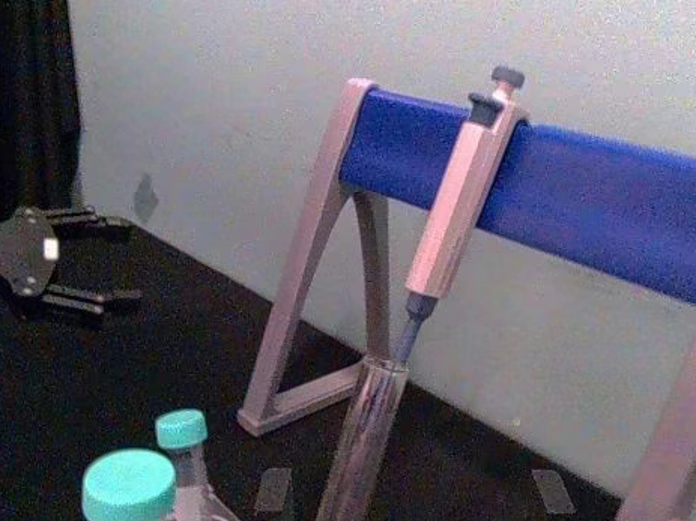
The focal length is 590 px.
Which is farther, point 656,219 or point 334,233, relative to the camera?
point 334,233

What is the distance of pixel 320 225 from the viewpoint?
43.8 centimetres

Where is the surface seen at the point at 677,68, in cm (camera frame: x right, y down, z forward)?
(21.5, -12.5, 38.0)

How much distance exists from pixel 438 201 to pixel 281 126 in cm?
35.8

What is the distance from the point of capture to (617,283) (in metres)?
0.43

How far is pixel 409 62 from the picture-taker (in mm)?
529

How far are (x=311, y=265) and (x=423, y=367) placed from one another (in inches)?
7.13

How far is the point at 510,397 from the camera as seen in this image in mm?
501

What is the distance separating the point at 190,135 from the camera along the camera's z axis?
781 millimetres

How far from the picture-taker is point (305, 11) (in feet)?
1.99

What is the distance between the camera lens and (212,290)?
2.352 feet

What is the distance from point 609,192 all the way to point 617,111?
5.22 inches

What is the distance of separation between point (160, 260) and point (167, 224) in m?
0.08

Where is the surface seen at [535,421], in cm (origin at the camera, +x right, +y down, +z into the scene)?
(16.0, 13.7, 48.7)

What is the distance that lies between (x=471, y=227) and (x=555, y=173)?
56 mm

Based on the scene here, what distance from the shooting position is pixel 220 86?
72.2 cm

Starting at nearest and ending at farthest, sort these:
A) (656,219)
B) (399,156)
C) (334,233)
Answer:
(656,219) < (399,156) < (334,233)

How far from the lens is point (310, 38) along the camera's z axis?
1.996ft

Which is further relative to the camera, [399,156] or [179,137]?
[179,137]

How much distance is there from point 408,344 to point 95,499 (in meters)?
0.20

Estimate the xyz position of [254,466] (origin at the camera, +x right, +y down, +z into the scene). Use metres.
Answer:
(-0.068, 0.151, 0.429)

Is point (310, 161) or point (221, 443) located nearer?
point (221, 443)

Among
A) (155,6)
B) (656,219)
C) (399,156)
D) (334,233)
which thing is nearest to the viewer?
(656,219)
